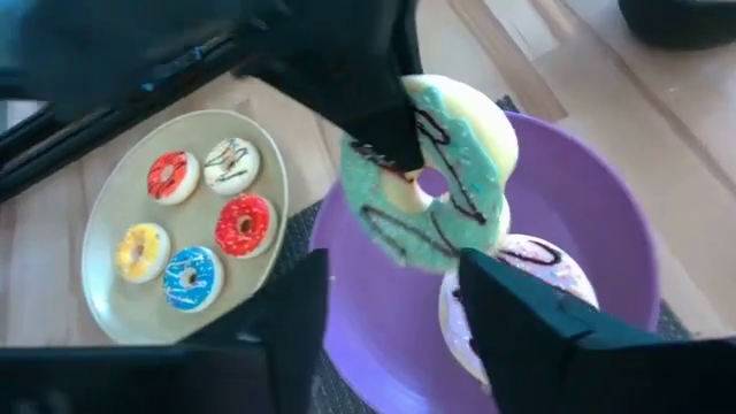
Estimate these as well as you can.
the pale yellow plate at pixel (x=115, y=184) lateral offset from jaws (inches; count left as positive): 9
the pale yellow plate at pixel (x=115, y=184) along-axis offset from the gripper tips (inches): 9
the white donut at pixel (x=550, y=267) left-right relation to gripper: right
approach-axis distance from the gripper tips to the white donut at pixel (x=550, y=267) (inches): 3
